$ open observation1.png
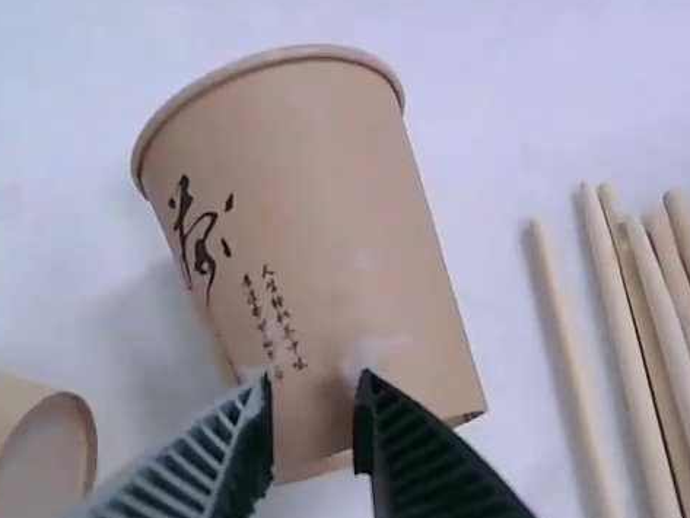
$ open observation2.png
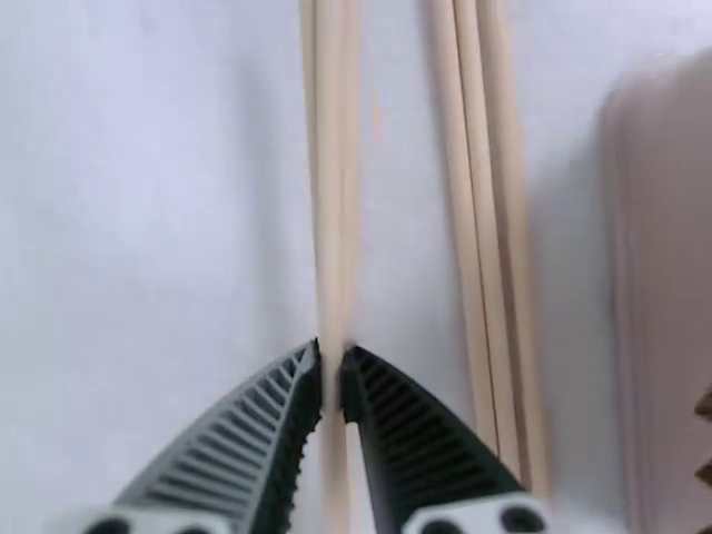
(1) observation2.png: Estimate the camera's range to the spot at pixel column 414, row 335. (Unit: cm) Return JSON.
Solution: {"estimate_cm": 15.1}
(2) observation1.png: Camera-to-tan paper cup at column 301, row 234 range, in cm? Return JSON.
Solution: {"estimate_cm": 14.3}
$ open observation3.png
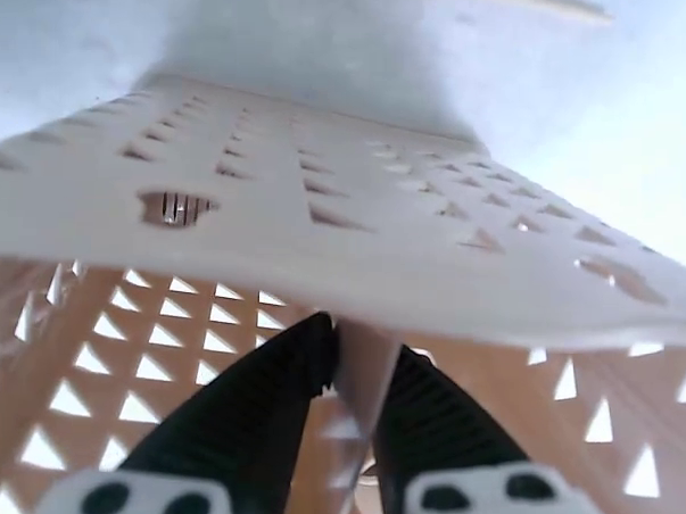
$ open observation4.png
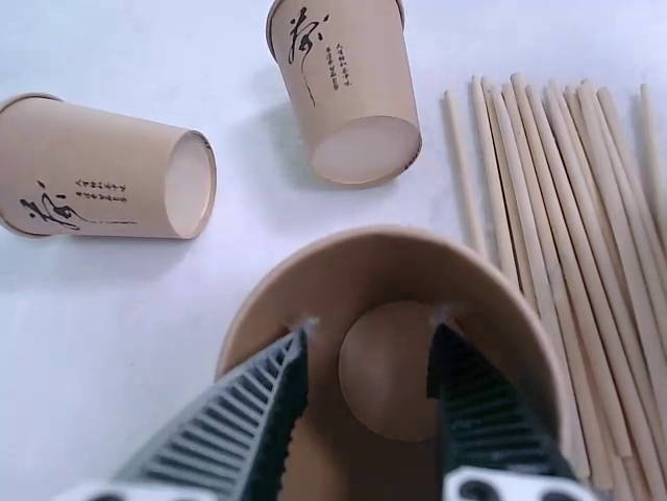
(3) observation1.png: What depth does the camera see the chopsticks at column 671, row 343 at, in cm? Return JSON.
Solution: {"estimate_cm": 17.7}
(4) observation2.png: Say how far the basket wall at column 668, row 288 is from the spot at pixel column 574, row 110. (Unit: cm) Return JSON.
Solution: {"estimate_cm": 5.7}
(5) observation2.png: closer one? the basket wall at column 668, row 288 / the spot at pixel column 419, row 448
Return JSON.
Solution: {"estimate": "spot at pixel column 419, row 448"}
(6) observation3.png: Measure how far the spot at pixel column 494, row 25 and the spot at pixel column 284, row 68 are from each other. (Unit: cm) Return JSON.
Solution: {"estimate_cm": 8.6}
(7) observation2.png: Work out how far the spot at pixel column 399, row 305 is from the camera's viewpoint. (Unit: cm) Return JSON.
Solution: {"estimate_cm": 15.1}
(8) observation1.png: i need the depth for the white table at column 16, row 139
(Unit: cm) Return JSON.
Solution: {"estimate_cm": 25.9}
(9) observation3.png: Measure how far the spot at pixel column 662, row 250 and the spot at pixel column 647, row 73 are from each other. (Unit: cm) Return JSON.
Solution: {"estimate_cm": 9.2}
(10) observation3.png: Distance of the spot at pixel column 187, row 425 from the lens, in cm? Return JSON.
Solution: {"estimate_cm": 9.1}
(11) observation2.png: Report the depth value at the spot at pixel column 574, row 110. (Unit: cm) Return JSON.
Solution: {"estimate_cm": 14.9}
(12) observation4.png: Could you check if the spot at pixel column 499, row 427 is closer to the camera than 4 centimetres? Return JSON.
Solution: {"estimate": false}
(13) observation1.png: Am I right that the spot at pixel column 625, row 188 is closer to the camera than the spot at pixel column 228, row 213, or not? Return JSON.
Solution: {"estimate": false}
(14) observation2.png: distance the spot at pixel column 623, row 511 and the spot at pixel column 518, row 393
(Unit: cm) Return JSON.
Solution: {"estimate_cm": 4.7}
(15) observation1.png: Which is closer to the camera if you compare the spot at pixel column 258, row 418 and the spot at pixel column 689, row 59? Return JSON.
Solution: {"estimate": "spot at pixel column 258, row 418"}
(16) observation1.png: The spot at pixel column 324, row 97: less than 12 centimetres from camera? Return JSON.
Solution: {"estimate": false}
